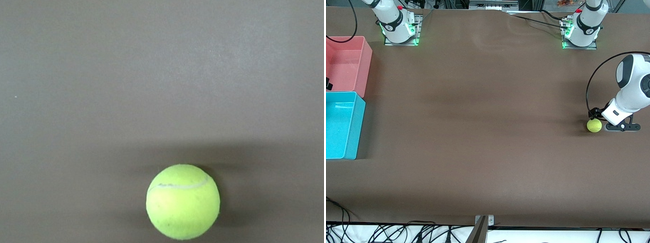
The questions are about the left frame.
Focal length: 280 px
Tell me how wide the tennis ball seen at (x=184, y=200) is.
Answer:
6.7cm
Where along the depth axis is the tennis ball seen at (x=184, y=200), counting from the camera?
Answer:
24.0cm
